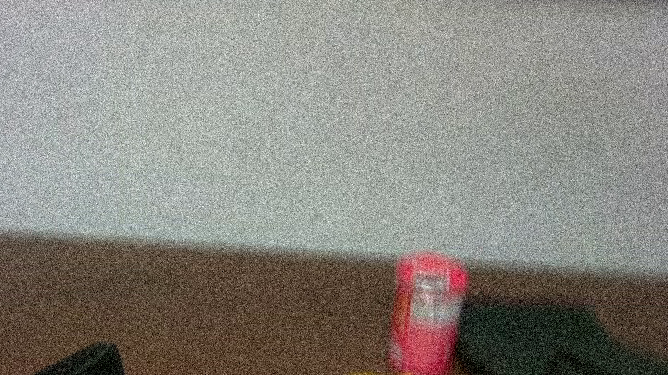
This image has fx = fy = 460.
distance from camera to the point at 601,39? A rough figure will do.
59 cm
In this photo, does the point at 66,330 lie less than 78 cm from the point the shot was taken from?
yes
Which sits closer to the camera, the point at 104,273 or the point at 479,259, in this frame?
the point at 104,273
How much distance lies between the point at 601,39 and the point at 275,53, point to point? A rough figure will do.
42 cm
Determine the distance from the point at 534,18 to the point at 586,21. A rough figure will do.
7 cm
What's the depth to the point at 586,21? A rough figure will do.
58 cm
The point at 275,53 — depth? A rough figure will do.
61 cm
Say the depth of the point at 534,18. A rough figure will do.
58 cm
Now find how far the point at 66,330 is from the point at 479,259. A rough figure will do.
55 cm
